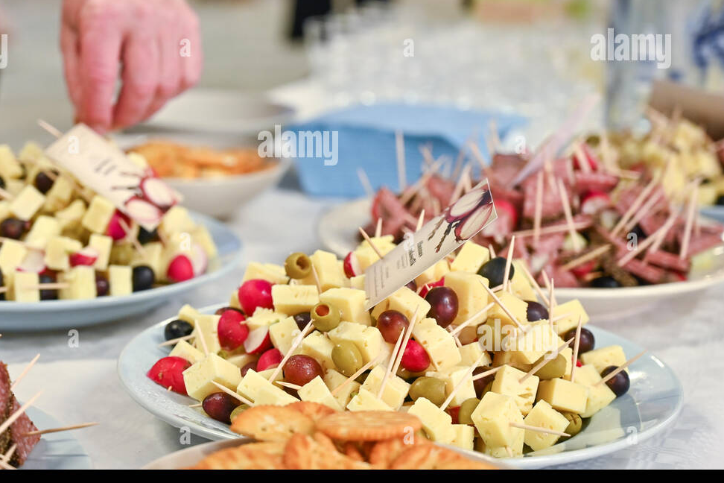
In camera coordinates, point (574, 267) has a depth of 1059 mm.
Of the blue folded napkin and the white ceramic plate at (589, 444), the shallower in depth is the white ceramic plate.
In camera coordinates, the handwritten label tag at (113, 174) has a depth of 1031 mm.
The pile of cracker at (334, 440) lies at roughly 758 mm from the camera.
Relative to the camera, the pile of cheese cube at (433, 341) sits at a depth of 836 mm.
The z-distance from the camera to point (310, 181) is 1399 mm.
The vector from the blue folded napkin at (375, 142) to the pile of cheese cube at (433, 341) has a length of 540 mm.
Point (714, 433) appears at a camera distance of 906 mm.
